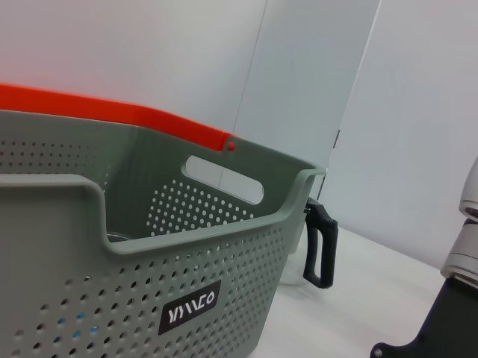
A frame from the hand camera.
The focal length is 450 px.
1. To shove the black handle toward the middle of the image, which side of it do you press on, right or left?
right
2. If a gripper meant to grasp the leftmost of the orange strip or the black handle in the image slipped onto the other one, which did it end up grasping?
the black handle
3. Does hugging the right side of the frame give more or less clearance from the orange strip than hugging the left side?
more
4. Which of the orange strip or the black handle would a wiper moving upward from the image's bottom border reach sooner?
the black handle
